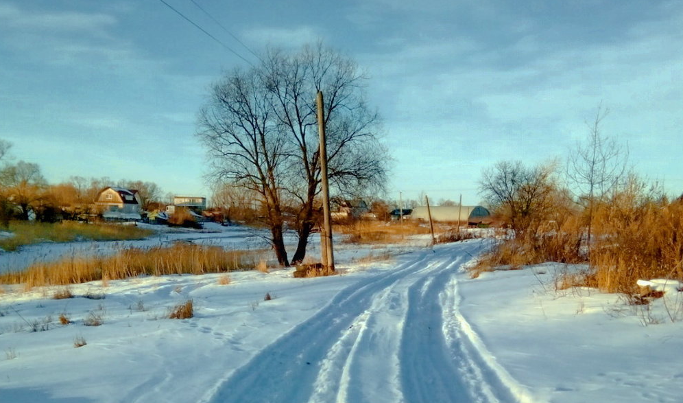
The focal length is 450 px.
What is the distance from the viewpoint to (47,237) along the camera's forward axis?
1451 inches

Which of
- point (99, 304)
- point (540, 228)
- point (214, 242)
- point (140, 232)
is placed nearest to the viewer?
point (99, 304)

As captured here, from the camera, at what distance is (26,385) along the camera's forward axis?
4.40 m

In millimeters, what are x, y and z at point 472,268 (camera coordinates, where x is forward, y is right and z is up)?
(16190, 4679, -2381)

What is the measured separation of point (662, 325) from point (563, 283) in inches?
152

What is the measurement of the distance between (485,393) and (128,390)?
3493 mm

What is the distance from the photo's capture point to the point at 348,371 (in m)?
5.10

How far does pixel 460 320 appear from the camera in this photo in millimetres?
7865

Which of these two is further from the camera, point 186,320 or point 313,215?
point 313,215

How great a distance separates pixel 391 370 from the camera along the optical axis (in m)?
5.19

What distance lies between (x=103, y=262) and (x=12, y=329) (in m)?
10.3

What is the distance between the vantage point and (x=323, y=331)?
23.1 ft

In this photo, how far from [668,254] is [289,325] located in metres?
7.25

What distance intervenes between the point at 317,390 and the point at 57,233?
1648 inches

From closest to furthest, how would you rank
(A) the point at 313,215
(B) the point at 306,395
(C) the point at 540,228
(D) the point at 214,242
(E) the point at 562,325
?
1. (B) the point at 306,395
2. (E) the point at 562,325
3. (C) the point at 540,228
4. (A) the point at 313,215
5. (D) the point at 214,242

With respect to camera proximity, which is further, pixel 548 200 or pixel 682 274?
pixel 548 200

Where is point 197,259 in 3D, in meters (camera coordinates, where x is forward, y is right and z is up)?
(18.15, -5.82, -2.36)

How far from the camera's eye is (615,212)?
36.0 ft

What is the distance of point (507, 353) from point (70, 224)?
153 ft

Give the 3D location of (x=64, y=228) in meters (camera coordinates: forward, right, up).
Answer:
(40.86, -25.21, -2.51)

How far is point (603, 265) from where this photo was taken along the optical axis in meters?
9.26

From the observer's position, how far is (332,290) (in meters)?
11.2

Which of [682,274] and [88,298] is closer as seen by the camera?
[682,274]
